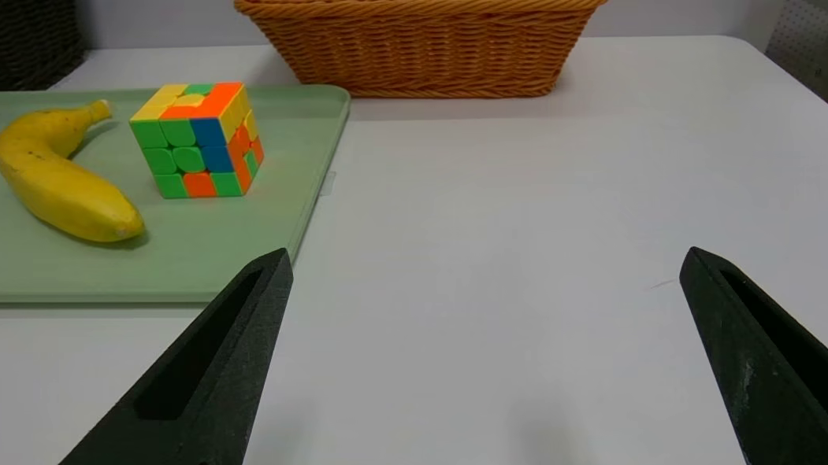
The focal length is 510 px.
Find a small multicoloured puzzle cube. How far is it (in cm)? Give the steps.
Position in the image: (193, 123)
Edge pixels: (139, 143), (258, 137)
Size in pixels = √((258 - 139)² + (143 - 137)²) = 119 px
True size ≈ 7.3 cm
Distance = focal length · true size / size in pixels = 510 · 7.3 / 119 = 31.3 cm
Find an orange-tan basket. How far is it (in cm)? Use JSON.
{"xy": [385, 48], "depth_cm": 41.4}
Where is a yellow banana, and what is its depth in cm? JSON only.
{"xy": [70, 197], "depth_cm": 28.4}
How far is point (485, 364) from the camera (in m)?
0.229
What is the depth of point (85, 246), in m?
0.300
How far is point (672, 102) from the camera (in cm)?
43.5
